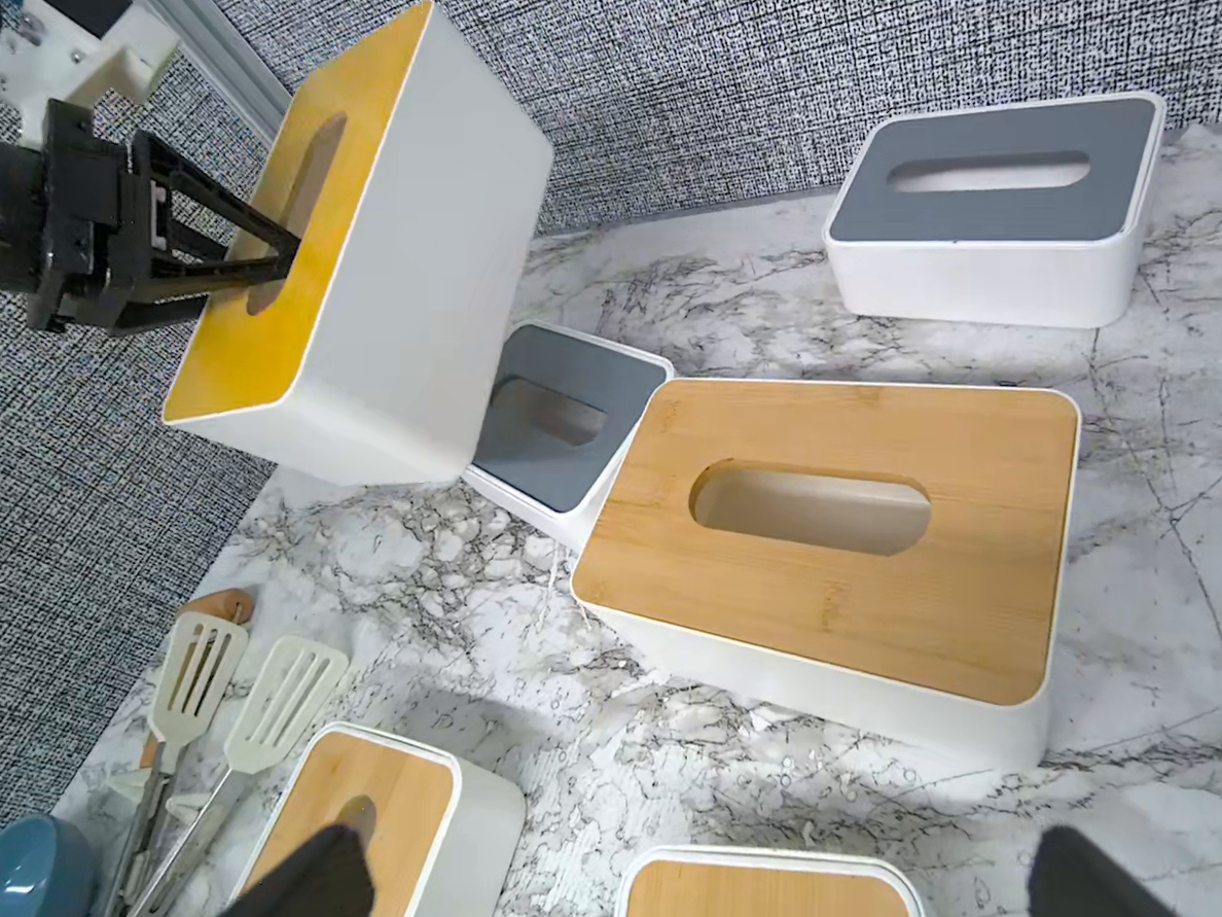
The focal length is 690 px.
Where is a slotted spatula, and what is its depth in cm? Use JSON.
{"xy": [306, 668], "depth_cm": 52.3}
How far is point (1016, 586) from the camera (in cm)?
25.4
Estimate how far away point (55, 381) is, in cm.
60.7
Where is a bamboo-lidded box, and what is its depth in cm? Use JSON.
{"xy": [826, 591], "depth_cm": 28.3}
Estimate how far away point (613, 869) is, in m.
0.36
